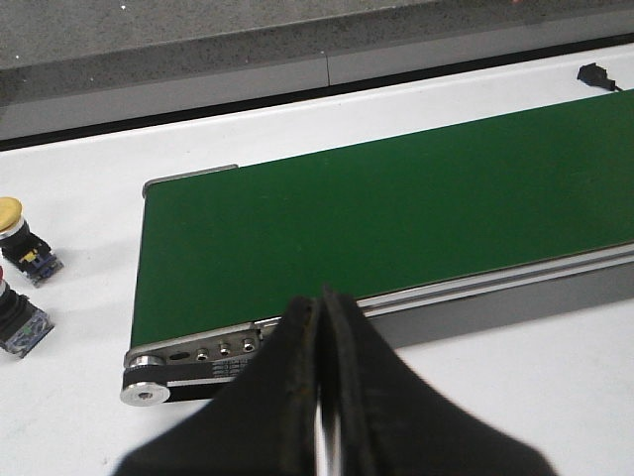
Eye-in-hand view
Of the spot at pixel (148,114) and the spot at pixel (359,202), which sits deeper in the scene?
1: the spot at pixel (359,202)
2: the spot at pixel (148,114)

2

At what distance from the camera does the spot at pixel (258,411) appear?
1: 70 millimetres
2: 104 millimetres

1

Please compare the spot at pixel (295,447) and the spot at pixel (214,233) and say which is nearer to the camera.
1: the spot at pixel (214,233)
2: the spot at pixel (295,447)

2

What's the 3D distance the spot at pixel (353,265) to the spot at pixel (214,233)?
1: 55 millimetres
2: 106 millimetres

2

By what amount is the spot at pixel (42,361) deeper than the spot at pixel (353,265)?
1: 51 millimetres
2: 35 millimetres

1

